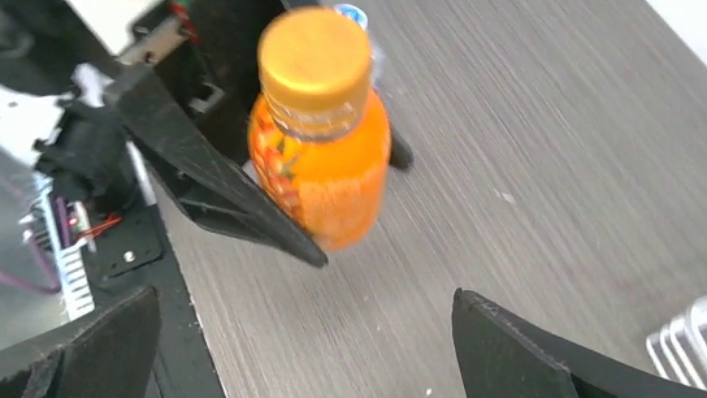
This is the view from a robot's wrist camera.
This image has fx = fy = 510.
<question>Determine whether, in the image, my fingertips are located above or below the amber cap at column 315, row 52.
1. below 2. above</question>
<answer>1</answer>
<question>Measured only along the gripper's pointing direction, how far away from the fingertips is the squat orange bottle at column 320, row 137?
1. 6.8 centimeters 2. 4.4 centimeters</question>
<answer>1</answer>
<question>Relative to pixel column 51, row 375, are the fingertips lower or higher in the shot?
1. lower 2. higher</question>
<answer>2</answer>
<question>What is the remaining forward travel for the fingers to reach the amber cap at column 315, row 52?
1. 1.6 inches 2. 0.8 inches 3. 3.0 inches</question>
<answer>3</answer>
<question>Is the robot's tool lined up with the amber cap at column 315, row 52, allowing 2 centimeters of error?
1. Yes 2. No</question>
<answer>2</answer>
